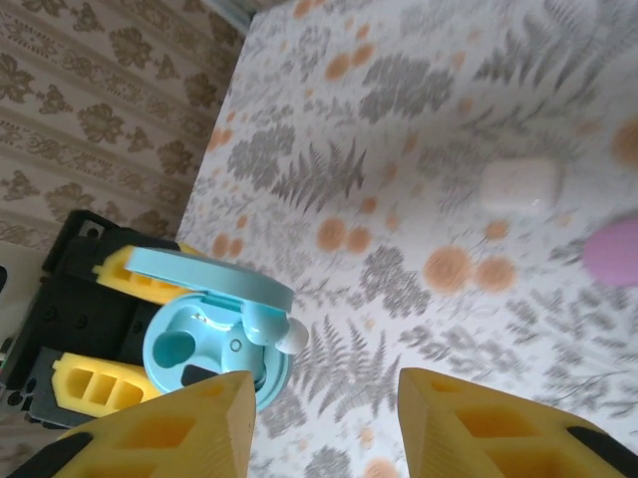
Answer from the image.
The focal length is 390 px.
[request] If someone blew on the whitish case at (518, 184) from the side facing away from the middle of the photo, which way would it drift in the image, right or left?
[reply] left
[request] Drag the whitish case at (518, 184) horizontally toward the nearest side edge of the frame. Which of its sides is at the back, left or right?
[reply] left
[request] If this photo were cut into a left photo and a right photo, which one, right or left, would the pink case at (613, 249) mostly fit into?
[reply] right
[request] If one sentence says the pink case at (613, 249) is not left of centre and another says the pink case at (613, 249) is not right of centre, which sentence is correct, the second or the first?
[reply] the first
